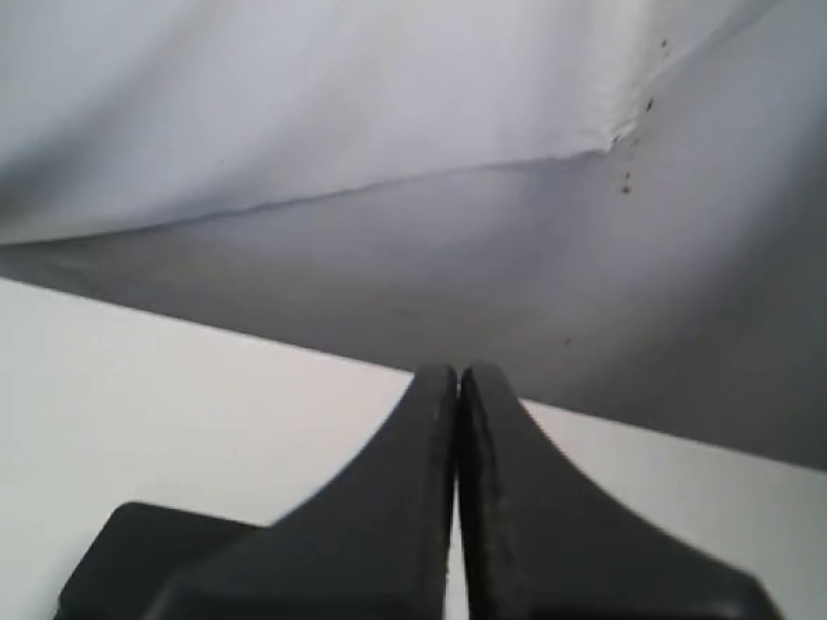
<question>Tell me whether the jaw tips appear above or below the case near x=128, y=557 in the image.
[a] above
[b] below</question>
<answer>[a] above</answer>
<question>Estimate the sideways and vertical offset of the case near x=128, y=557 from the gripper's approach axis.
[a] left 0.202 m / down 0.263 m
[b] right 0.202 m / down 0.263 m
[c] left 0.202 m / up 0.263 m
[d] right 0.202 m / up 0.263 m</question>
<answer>[a] left 0.202 m / down 0.263 m</answer>
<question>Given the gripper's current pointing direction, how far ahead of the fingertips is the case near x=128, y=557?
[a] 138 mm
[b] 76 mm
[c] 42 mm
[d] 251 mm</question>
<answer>[d] 251 mm</answer>
